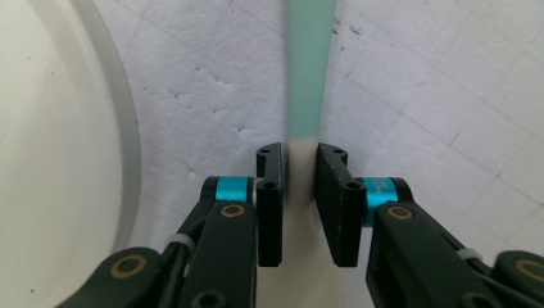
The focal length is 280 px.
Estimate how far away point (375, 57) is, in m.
0.096
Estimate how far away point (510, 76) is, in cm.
9.8
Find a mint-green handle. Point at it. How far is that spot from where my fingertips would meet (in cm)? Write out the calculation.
Where the fingertips would meet: pixel (295, 172), depth: about 11.4 cm
Mint-green handle: pixel (311, 13), depth: about 9.0 cm
Forward = object depth - fingertip depth = 9.0 - 11.4 = -2.4 cm
Right of the fingertips: about 0.3 cm
Down from the fingertips: about -5.3 cm
Total distance = sqrt(forward^2 + right^2 + down^2) = sqrt((-2.4)^2 + 0.3^2 + (-5.3)^2) = 5.8 cm
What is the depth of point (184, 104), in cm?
10.1
